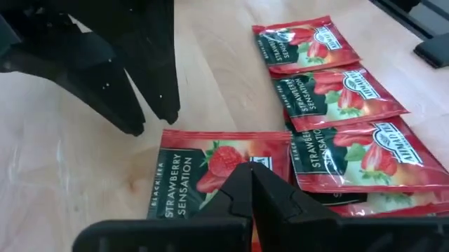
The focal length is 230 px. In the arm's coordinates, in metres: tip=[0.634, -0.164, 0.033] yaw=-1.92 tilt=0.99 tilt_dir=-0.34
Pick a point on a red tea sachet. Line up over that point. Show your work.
Red tea sachet: pixel (203, 168)
Going straight down, the gripper lands at: (245, 187)
Error right in the image ≈ -0.023 m
Error up in the image ≈ 0.008 m
Image right, in the arm's axes = (cos(yaw), sin(yaw)) = (cos(-1.92), sin(-1.92)) = (-0.342, -0.940)
Image up, in the arm's axes = (-sin(yaw), cos(yaw)) = (0.940, -0.342)
Move = error right × image right + error up × image up = -0.023 × (-0.342, -0.940) + 0.008 × (0.940, -0.342) = (0.015, 0.019) m
Goal = tip + move = (0.634, -0.164) + (0.015, 0.019) = (0.649, -0.145) m
Distance to move = √(0.015² + 0.019²) = 0.024 m
Lined up before the move (within 0.02 m)? 0.024 ≥ 0.02, so no
